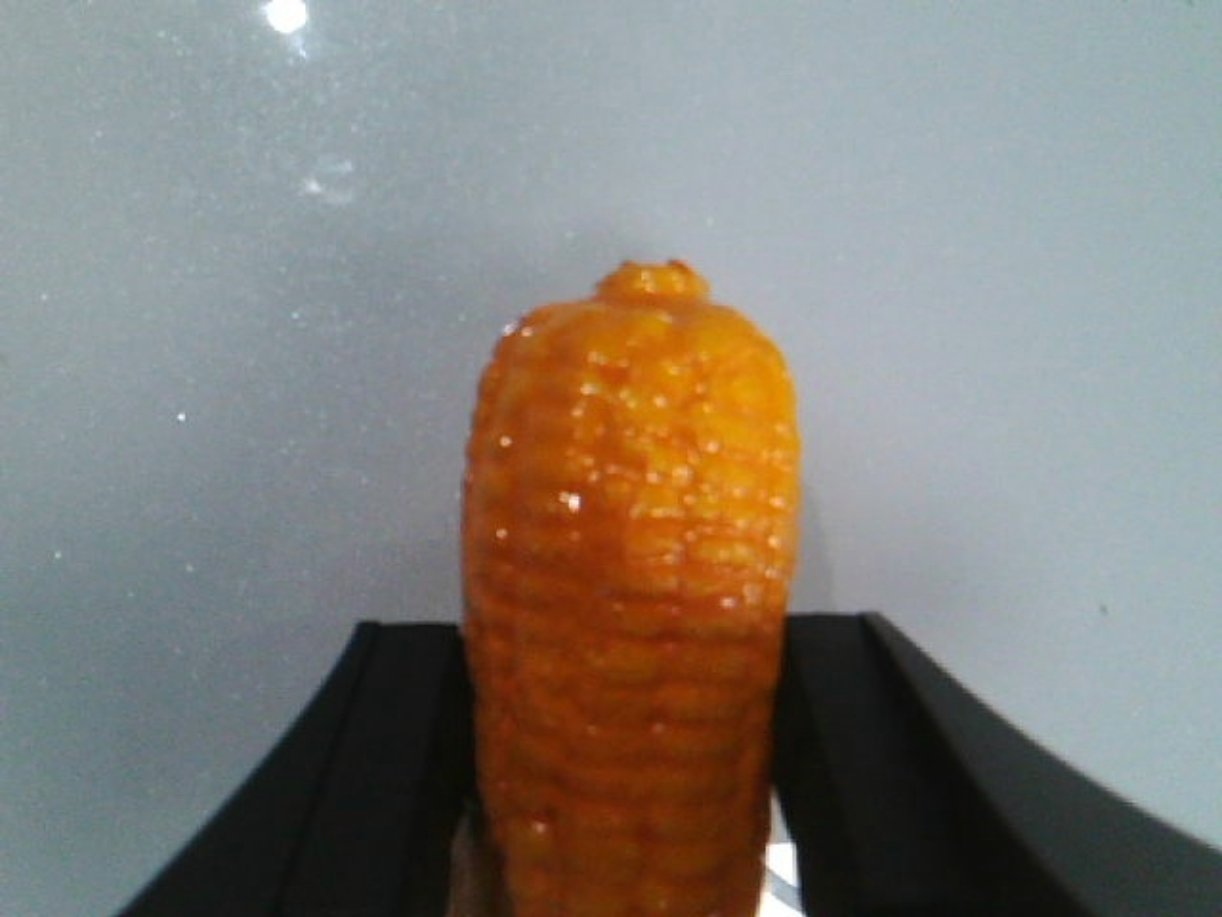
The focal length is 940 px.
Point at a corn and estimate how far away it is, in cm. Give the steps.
Location: (631, 610)
Edge pixels: (464, 589), (789, 589)
Size in pixels = 789 - 464 = 325 px
Physical size ≈ 3.6 cm
Depth = focal length · physical size / size in pixels = 940 · 3.6 / 325 = 10.4 cm
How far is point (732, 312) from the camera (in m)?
0.107
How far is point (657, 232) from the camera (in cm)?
15.0
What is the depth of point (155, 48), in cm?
14.9
